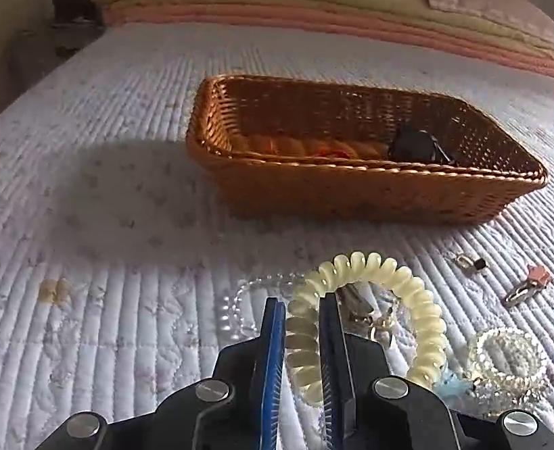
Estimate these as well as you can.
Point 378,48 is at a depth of 0.987 metres.
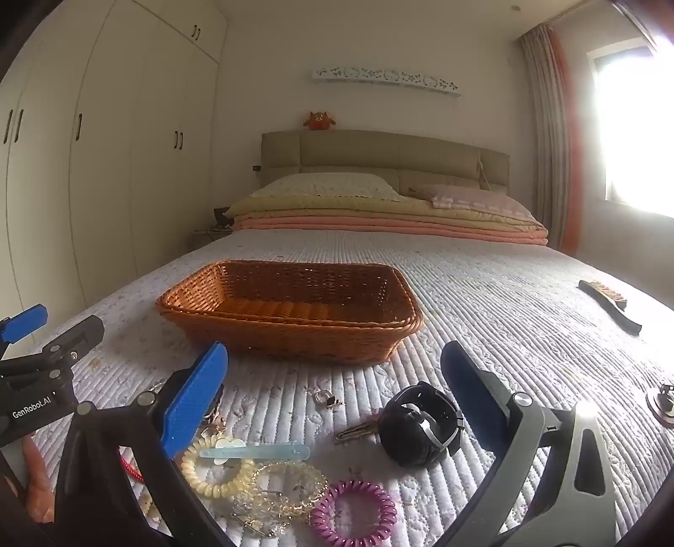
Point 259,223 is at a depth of 1.155 metres.
